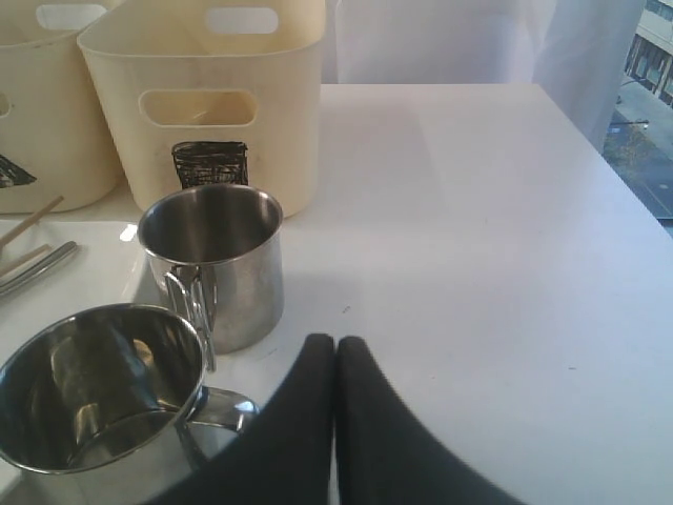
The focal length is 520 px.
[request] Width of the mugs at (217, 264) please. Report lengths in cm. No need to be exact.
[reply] 8 centimetres.
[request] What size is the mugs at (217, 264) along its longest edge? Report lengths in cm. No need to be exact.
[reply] 12 centimetres.
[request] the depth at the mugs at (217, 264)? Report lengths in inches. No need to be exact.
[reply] 12 inches.
